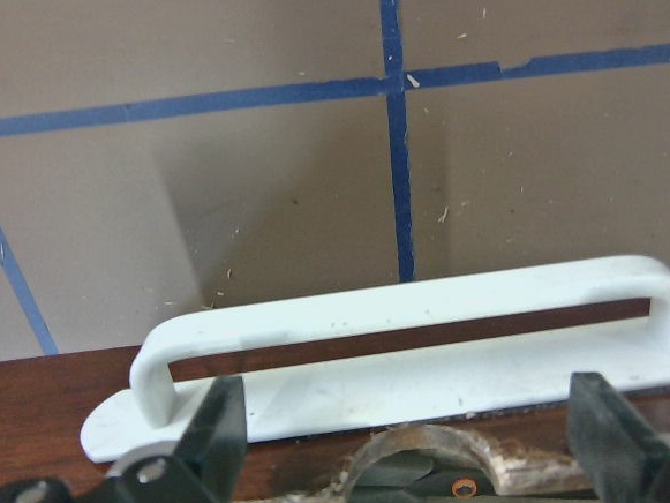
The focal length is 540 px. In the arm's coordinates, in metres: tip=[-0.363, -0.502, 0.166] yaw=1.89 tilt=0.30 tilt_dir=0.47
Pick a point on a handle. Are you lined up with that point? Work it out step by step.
Handle: at (617, 278)
Where the gripper would land: (399, 331)
Error right in the image ≈ 0.074 m
Error up in the image ≈ 0.013 m
Image right, in the arm's axes = (cos(yaw), sin(yaw)) = (cos(1.89), sin(1.89)) = (-0.314, 0.949)
Image up, in the arm's axes = (-sin(yaw), cos(yaw)) = (-0.949, -0.314)
Move = error right × image right + error up × image up = 0.074 × (-0.314, 0.949) + 0.013 × (-0.949, -0.314) = (-0.036, 0.066) m
New position = tip + move = (-0.363, -0.502) + (-0.036, 0.066) = (-0.399, -0.436) m
Length of the move = √((-0.036)² + 0.066²) = 0.075 m
Lined up (within 0.02 m)? 0.075 ≥ 0.02, so no
